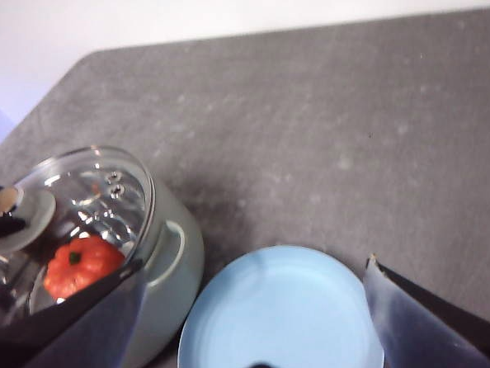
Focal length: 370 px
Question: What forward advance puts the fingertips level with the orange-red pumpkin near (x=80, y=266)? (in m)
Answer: For the fingertips to be even with the orange-red pumpkin near (x=80, y=266), the arm must advance 0.216 metres.

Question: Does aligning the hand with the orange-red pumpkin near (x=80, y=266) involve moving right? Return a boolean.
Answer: false

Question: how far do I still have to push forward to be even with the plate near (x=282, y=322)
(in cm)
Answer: For the fingertips to be even with the plate near (x=282, y=322), the arm must advance 19.5 centimetres.

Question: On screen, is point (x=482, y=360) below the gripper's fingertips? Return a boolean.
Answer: True.

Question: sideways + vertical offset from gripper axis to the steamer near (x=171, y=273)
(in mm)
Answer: In the gripper frame, pointing the fingers straight at the steamer near (x=171, y=273) calls for a shift of 72 millimetres left and 104 millimetres down.

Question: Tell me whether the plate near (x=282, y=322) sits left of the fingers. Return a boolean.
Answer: false

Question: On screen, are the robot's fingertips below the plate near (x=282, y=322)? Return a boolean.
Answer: False.

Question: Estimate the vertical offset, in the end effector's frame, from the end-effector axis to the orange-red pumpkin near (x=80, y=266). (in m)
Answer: For the arm to point straight at the orange-red pumpkin near (x=80, y=266), its up/down shift in the end effector's frame is 0.132 metres down.

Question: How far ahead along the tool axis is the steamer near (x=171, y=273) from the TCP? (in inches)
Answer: Only counting the approach direction, the steamer near (x=171, y=273) is forward of the fingertip plane by 6.2 inches.

